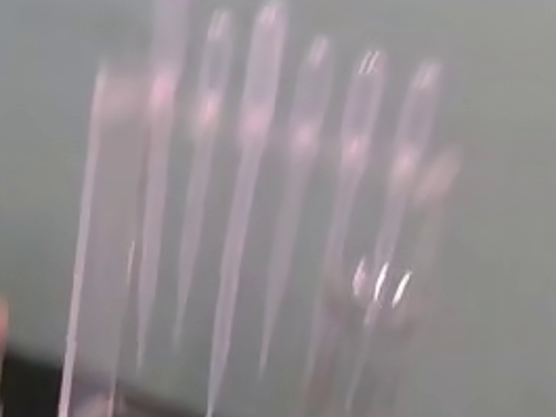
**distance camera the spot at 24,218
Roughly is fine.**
It's roughly 818 millimeters from the lens.

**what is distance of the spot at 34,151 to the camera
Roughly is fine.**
About 798 millimeters.

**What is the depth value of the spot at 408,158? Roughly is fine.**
It's about 349 millimeters away.

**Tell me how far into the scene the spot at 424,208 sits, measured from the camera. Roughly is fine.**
Depth: 350 millimeters.

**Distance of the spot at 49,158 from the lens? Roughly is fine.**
It's about 794 millimeters away.

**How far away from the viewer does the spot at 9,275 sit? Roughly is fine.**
Somewhere near 839 millimeters.

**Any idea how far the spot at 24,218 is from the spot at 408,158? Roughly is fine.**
556 millimeters

